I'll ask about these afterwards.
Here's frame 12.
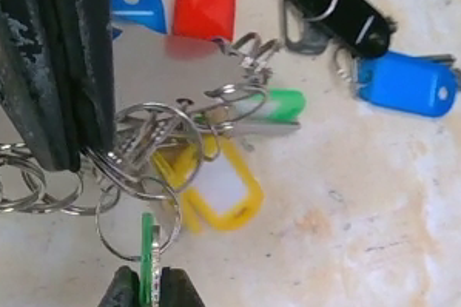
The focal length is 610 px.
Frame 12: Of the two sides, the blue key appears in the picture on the right.
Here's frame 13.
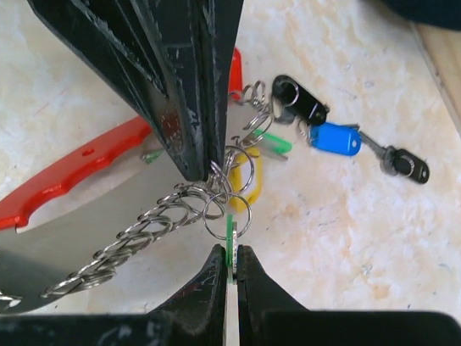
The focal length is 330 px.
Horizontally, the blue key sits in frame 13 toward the right.
